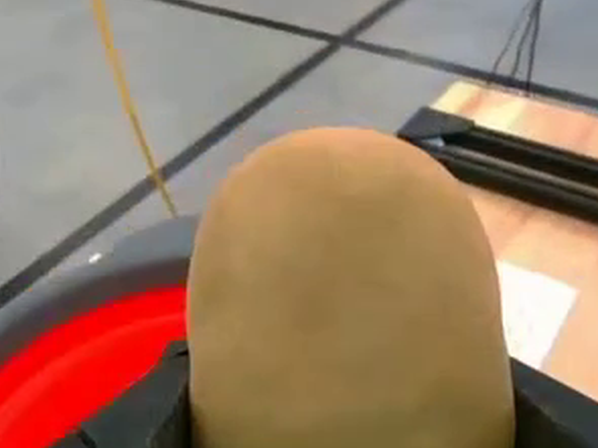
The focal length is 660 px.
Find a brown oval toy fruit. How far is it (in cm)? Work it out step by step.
Position in the image: (353, 400)
Opposite edges: (191, 372), (507, 372)
Size in pixels = 507 - 191 = 316 px
Real size: about 4.1 cm
Depth = focal length * real size / size in pixels = 660 * 4.1 / 316 = 8.6 cm
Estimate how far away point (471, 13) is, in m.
3.00
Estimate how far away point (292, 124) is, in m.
2.39
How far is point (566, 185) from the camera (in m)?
0.62
